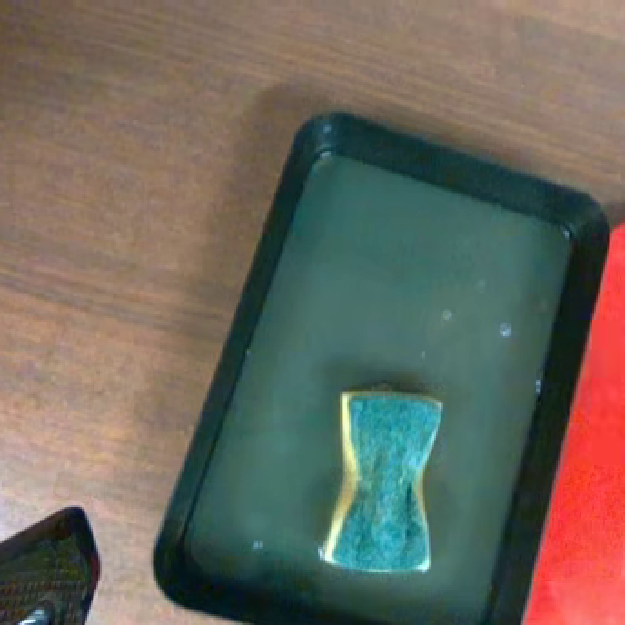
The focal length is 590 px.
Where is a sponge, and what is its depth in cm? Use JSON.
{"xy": [387, 476], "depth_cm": 31.3}
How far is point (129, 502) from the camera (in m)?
0.318
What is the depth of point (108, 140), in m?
0.350
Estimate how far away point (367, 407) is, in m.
0.318
